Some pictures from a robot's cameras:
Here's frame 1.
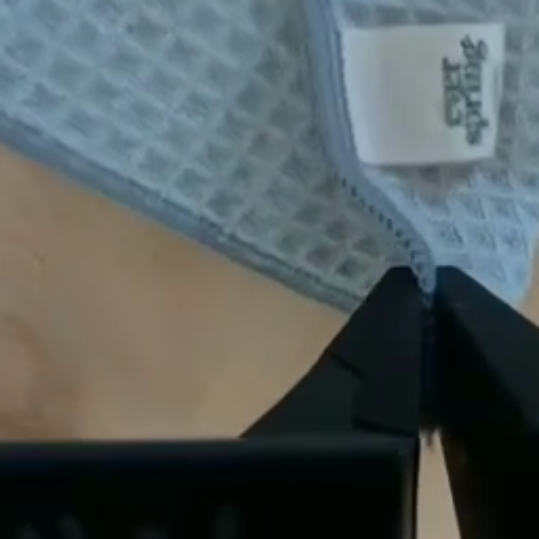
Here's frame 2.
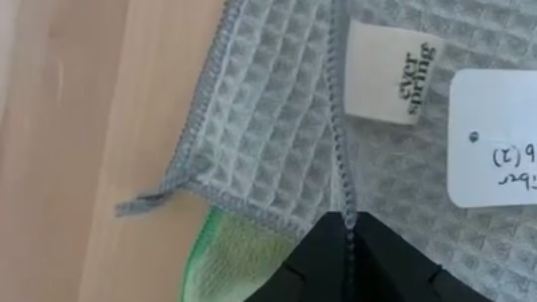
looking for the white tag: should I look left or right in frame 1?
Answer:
right
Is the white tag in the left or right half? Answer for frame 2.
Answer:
right
